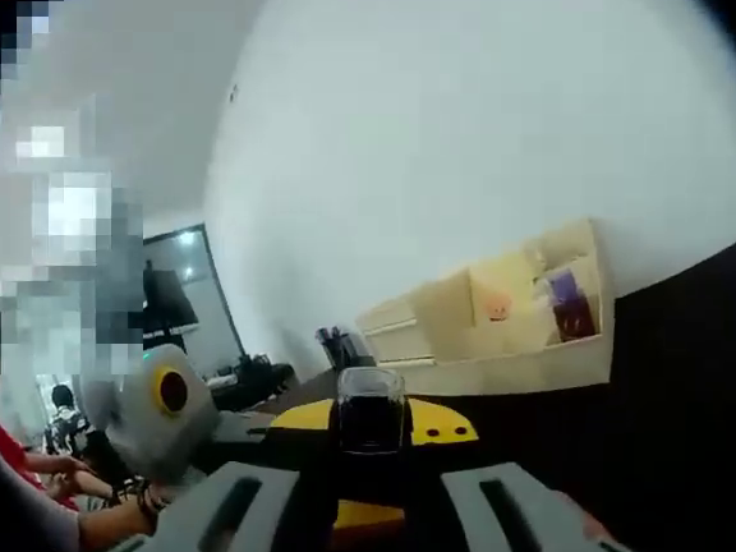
Query: From the camera's point of view, is pixel (472, 188) more than 30 inches away?
Result: no
Query: From the camera's point of view, is pixel (570, 148) more than 5 inches away?
Result: yes
Query: From the camera's point of view, is pixel (174, 422) more than 8 inches away?
Result: no
